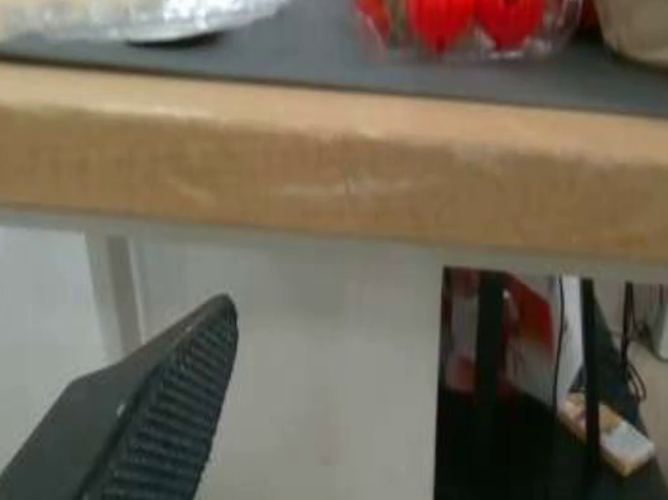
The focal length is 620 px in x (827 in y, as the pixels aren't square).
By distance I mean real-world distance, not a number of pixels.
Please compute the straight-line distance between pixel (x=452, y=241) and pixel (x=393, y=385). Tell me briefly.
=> Looks like 0.803 m.
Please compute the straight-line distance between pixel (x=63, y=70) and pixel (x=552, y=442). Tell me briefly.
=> Looks like 1.100 m.
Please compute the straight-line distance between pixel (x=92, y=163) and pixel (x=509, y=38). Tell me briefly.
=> Looks like 0.141 m.
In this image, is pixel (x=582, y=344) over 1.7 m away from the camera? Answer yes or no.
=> no
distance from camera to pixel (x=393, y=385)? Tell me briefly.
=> Estimated at 0.945 m.
